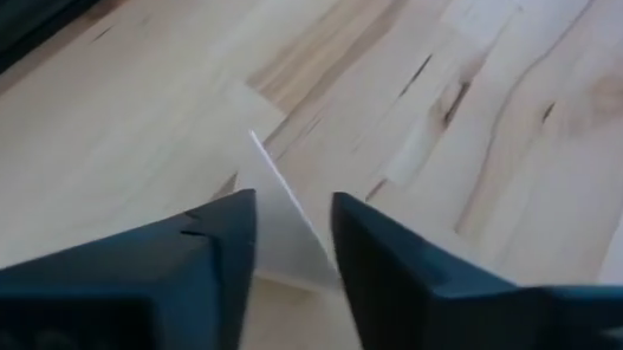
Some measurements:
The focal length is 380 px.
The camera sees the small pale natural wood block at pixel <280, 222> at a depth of 13.6 cm.
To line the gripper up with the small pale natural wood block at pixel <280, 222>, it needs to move 0.1 cm to the left.
